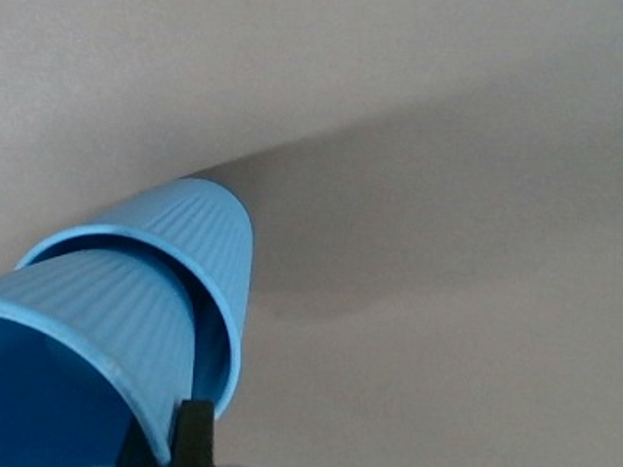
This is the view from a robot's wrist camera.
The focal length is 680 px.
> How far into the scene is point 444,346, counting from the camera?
12.9 inches
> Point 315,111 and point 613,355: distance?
6.7 inches
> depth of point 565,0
10.7 inches
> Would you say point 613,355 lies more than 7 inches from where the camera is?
Yes
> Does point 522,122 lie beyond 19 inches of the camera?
No
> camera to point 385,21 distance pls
11.0 inches
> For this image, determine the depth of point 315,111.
11.6 inches
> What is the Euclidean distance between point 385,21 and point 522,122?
2.7 inches
